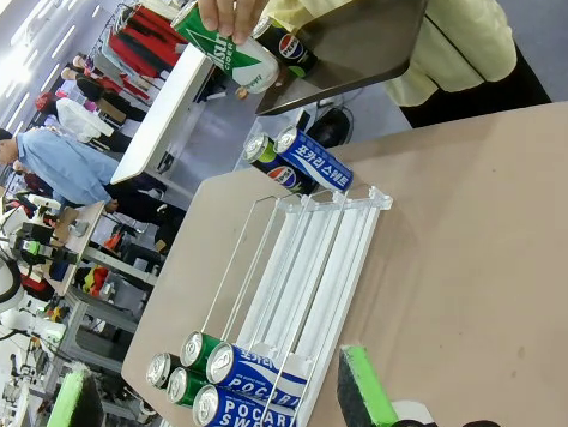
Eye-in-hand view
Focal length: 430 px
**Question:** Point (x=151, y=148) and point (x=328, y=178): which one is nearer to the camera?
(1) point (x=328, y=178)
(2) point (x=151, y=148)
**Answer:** 1

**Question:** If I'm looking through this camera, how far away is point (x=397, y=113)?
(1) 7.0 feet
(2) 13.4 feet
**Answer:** 1

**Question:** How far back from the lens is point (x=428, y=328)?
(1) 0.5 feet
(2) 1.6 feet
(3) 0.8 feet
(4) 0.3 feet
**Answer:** 2

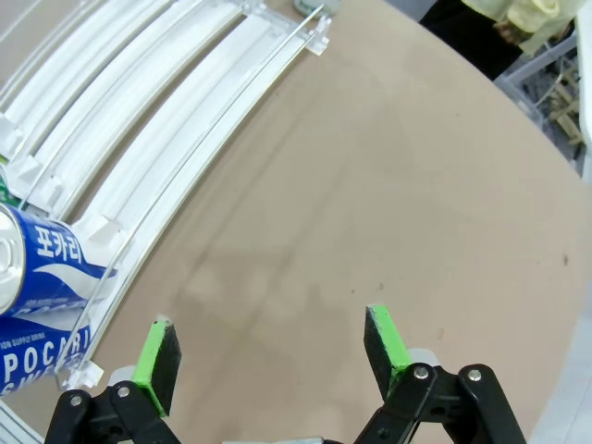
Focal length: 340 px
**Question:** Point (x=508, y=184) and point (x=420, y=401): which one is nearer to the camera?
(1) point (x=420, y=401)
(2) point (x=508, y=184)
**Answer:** 1

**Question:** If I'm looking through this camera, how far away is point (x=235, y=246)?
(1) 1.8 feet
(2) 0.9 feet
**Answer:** 2

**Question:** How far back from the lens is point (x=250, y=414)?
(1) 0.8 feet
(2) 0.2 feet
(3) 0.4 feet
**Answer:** 1

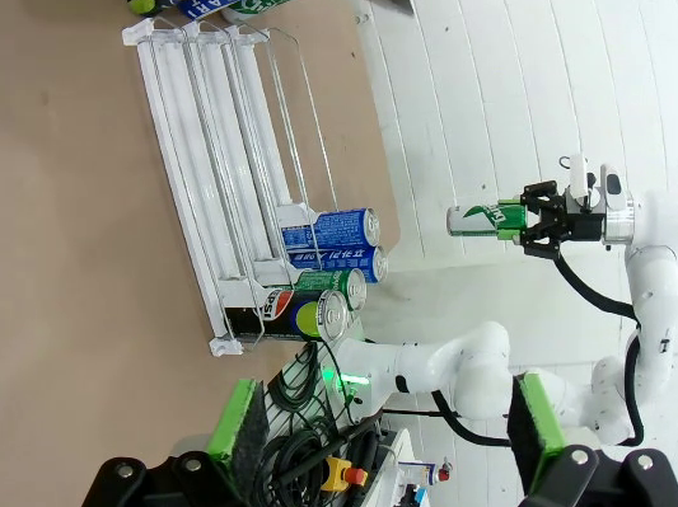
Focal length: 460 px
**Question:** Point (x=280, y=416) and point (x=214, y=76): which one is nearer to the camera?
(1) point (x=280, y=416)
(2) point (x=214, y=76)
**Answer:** 2

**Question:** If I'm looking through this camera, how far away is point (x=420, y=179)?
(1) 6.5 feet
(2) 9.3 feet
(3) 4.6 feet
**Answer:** 1

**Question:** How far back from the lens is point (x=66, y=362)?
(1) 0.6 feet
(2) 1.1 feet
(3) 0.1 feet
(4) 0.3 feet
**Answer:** 2

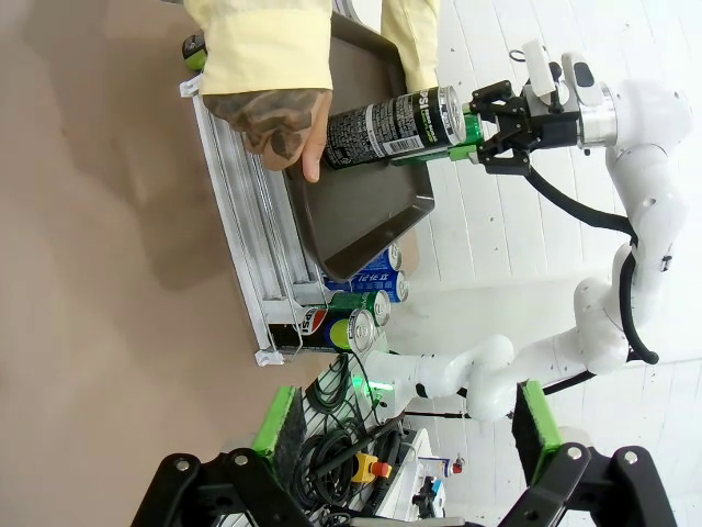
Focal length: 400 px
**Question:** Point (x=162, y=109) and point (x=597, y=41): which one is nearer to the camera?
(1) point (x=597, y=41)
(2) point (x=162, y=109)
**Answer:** 2

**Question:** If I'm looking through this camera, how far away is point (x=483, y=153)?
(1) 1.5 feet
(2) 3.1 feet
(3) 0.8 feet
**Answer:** 1

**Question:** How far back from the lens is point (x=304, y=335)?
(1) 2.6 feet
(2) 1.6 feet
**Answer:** 2

